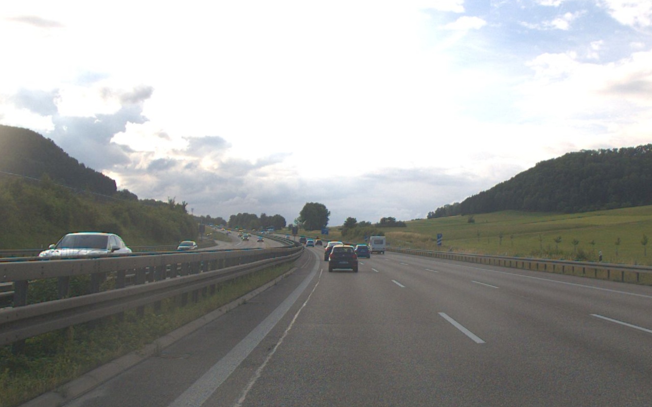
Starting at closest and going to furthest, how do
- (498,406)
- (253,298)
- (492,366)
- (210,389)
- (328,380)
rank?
(498,406), (210,389), (328,380), (492,366), (253,298)

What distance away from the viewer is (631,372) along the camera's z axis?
9.89 metres

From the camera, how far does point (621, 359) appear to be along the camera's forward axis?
439 inches

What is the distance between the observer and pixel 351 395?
8.35 meters

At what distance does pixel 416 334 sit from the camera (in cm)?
1416

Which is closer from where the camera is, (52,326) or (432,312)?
(52,326)

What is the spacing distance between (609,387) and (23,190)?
7739cm

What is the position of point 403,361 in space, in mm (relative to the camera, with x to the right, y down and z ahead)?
(1027, 1999, 10904)

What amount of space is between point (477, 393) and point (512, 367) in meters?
1.95

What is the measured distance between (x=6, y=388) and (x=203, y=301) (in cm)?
1268

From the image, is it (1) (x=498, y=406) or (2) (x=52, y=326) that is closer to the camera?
(1) (x=498, y=406)

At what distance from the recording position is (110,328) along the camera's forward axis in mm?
10753

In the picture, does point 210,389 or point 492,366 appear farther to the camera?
point 492,366

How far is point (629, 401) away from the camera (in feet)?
26.3

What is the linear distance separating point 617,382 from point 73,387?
5805 millimetres

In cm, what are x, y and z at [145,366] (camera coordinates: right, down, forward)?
(-224, 193, 1042)

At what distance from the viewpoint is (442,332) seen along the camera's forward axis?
1450cm

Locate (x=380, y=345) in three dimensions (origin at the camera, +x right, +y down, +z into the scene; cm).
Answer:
(83, 205, 1247)

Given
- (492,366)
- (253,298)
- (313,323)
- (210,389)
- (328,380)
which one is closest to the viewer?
(210,389)

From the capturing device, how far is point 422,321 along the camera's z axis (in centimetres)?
1656

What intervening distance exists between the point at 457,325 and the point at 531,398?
7.76 m

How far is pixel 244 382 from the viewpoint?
9.17 metres

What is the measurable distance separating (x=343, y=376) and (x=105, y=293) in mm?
3374
